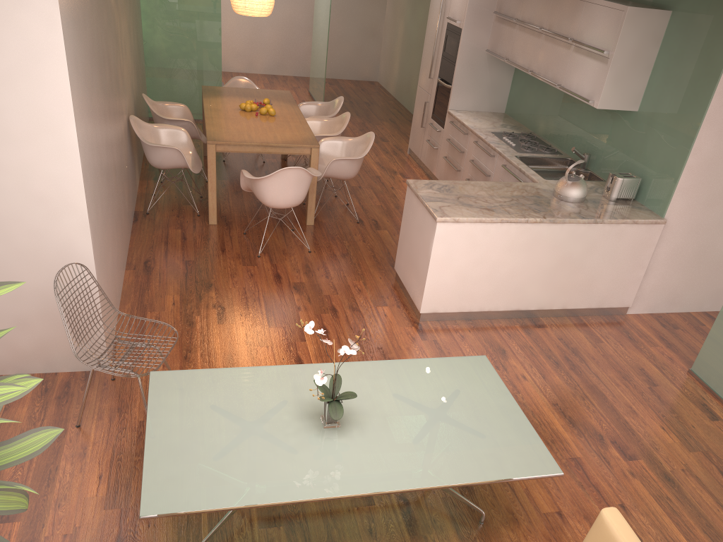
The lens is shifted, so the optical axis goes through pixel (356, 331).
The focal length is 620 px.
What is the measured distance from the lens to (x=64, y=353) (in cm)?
389

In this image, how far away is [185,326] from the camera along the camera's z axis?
4534 millimetres

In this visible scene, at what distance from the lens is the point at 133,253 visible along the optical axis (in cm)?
538

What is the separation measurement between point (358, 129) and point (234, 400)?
7.14 meters

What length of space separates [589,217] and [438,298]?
4.27 ft

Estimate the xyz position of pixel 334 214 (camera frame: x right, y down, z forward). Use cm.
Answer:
(-24, -122, 654)

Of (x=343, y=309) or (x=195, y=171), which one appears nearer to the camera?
(x=343, y=309)

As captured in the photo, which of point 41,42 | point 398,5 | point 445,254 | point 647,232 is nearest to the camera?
point 41,42

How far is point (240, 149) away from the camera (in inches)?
224

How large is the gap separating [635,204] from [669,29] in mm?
1316

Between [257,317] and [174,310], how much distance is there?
62 cm

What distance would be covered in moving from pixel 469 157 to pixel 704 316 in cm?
281

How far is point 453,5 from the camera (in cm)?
693

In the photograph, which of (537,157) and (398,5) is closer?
(537,157)

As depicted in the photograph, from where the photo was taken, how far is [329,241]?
598 centimetres

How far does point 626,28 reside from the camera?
15.6 ft

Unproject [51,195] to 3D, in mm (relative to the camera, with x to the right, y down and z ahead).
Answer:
(-1638, -731, 3340)

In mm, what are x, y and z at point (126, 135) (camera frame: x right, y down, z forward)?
(-2075, -1765, 5620)

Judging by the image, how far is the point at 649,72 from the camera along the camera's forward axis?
196 inches

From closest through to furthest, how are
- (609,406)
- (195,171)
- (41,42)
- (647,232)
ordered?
(41,42)
(609,406)
(647,232)
(195,171)

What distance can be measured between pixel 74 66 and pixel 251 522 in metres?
2.50

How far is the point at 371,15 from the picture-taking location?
11630mm

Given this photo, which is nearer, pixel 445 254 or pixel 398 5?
pixel 445 254
